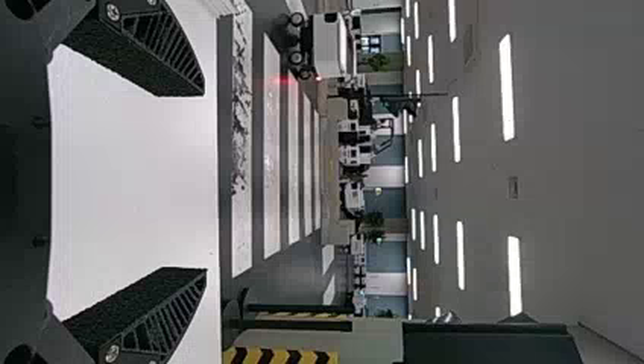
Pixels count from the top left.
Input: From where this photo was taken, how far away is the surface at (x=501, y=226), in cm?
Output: I'd say 421.6 centimeters.
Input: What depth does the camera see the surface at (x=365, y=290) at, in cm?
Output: It's roughly 1240.0 centimeters from the lens.
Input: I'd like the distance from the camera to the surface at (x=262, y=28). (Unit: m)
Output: I'd say 3.218 meters.
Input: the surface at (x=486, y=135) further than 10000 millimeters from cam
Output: no
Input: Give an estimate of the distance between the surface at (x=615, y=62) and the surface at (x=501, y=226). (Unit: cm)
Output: About 243.4 centimeters, straight-line.
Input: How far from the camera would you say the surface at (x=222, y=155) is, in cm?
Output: Maybe 231.7 centimeters.
